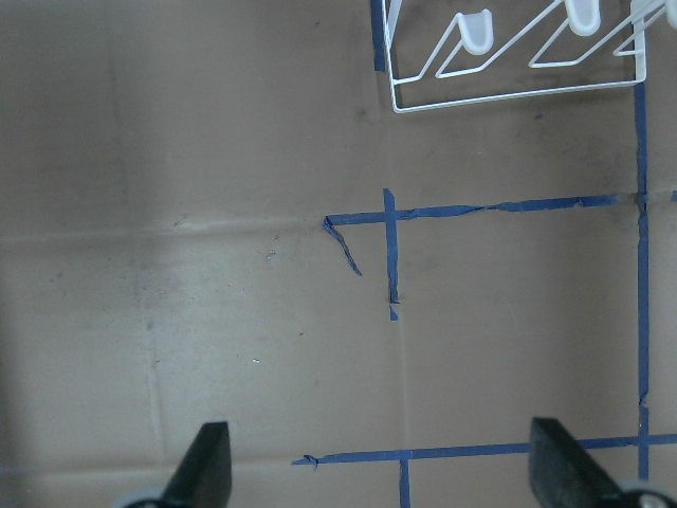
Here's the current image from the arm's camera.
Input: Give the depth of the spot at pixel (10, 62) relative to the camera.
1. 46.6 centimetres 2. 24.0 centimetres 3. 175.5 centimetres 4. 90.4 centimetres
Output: 1.
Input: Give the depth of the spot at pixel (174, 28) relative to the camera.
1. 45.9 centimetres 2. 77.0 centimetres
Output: 1.
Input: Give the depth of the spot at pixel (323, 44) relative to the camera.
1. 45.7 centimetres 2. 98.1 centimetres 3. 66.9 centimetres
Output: 1.
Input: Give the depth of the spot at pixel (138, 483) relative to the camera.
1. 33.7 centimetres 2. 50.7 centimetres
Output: 2.
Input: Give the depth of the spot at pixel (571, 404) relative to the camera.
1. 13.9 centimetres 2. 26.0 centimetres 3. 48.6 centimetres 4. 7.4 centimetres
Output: 3.
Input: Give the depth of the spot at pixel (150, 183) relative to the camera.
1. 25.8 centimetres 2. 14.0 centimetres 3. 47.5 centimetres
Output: 3.
